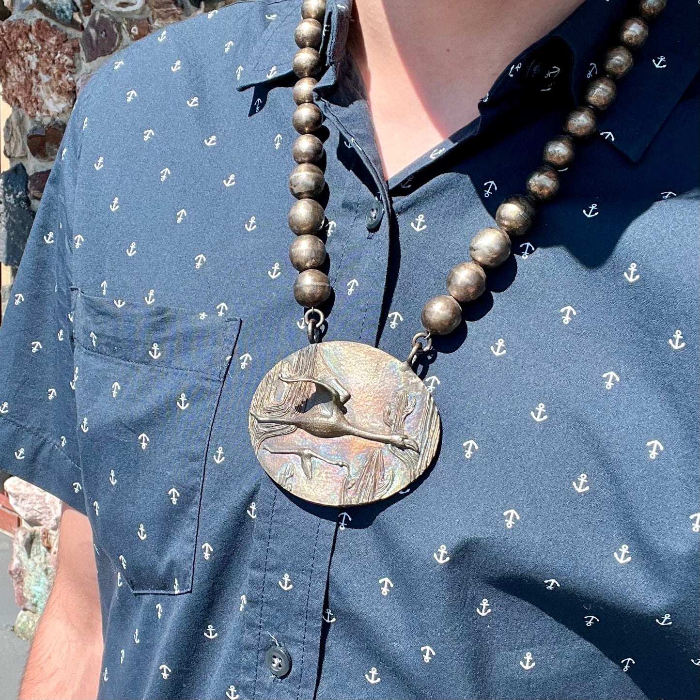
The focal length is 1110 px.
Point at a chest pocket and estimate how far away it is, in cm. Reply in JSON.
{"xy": [147, 429], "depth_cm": 49.2}
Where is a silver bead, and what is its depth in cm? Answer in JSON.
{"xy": [441, 315], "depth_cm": 43.6}
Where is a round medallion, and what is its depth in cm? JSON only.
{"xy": [344, 423], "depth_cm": 44.2}
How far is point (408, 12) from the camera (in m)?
0.475
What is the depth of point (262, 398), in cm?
45.9
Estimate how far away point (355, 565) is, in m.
0.441
